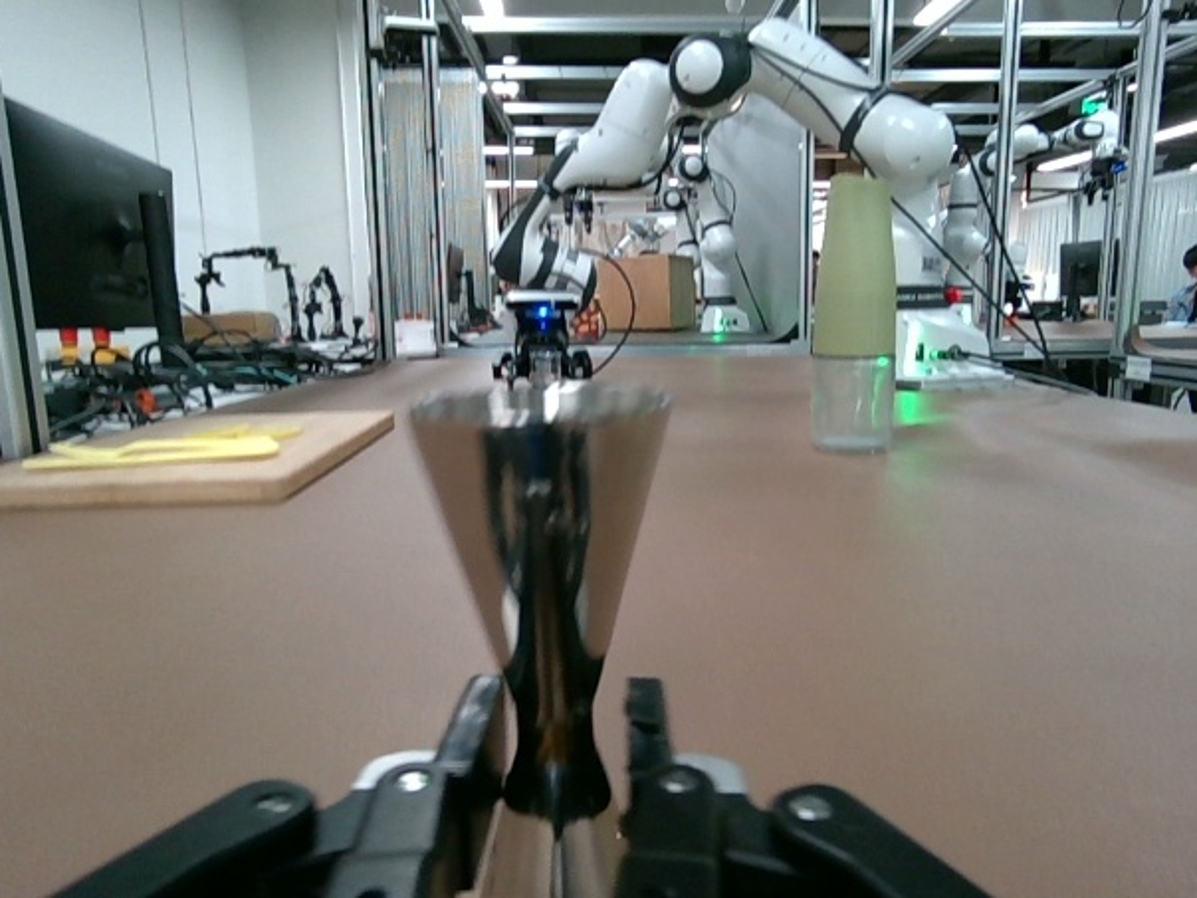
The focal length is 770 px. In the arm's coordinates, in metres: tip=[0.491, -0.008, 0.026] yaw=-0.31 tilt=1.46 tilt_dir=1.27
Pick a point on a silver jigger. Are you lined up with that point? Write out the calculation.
Silver jigger: at (538, 470)
Where the gripper would land if lowered straight down: (573, 890)
Gap right in the image ~ 0.001 m
Gap up in the image ~ -0.040 m (measured in the arm's xy plane; from this camera angle, the point appears above the landing spot)
Image right, in the arm's axes = (cos(yaw), sin(yaw)) = (cos(-0.31), sin(-0.31)) = (0.952, -0.305)
Image up, in the arm's axes = (-sin(yaw), cos(yaw)) = (0.305, 0.952)
Move = gap right * image right + gap up * image up = 0.001 * (0.952, -0.305) + (-0.040) * (0.305, 0.952) = (-0.011, -0.038) m
New position = tip + move = (0.491, -0.008) + (-0.011, -0.038) = (0.480, -0.046) m
Length of the move = sqrt((-0.011)**2 + (-0.038)**2) = 0.040 m
Lined up (within 0.02 m)? 0.040 >= 0.02, so no
